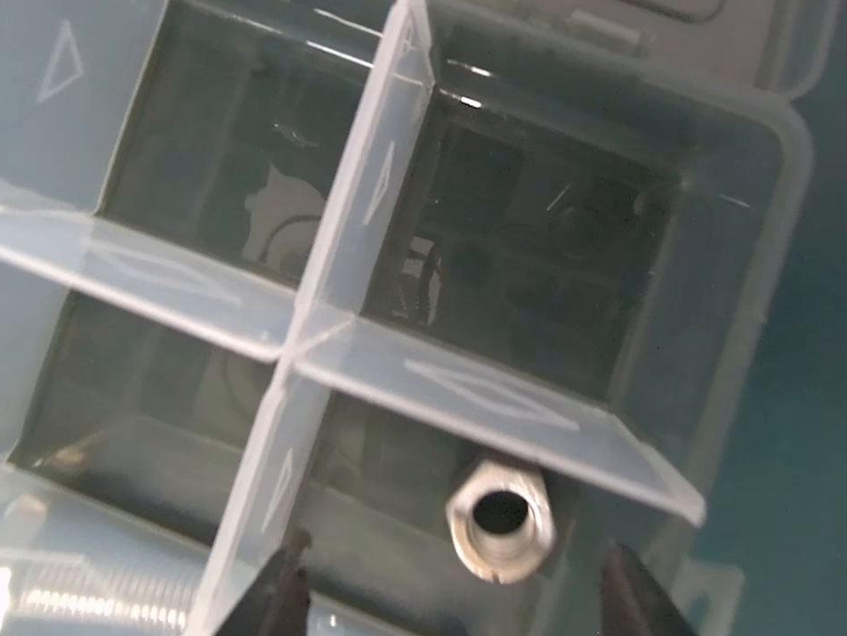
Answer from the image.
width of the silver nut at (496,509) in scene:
0.024 metres
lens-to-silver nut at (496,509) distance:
0.147 metres
